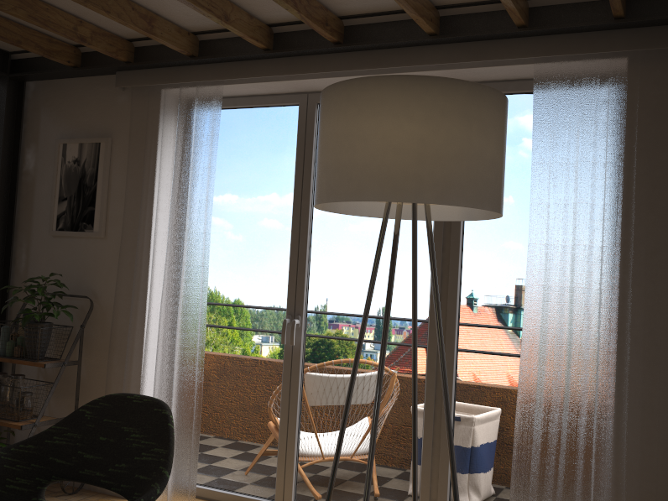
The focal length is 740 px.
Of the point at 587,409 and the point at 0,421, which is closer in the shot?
the point at 587,409

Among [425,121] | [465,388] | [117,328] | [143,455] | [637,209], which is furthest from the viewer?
[117,328]

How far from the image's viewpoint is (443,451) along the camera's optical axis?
3.57 m

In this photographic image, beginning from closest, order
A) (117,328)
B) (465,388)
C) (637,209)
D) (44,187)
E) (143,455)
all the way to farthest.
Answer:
(143,455) → (637,209) → (465,388) → (117,328) → (44,187)

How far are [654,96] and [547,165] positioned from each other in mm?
502

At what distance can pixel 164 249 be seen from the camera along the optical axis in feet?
13.3

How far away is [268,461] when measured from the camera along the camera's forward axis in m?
3.98

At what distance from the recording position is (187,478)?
3.89 meters

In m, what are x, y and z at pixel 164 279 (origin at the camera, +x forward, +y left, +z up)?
(3.95, 0.90, -0.15)

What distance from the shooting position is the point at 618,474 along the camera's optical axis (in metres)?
3.02

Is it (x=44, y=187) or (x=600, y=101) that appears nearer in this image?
(x=600, y=101)

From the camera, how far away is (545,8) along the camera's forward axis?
314 centimetres

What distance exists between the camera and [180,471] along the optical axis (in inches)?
152

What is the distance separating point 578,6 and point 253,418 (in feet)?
8.53

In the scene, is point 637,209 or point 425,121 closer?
point 425,121

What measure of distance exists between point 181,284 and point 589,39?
2.29m

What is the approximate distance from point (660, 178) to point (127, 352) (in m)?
2.78

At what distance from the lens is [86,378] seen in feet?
14.0

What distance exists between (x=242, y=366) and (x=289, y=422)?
41 cm

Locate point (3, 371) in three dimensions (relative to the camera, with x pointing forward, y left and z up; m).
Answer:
(4.53, 2.01, -0.73)

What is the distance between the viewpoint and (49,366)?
3931mm

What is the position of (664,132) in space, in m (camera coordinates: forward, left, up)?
(3.00, -1.34, 0.48)

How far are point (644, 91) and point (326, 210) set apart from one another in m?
1.77
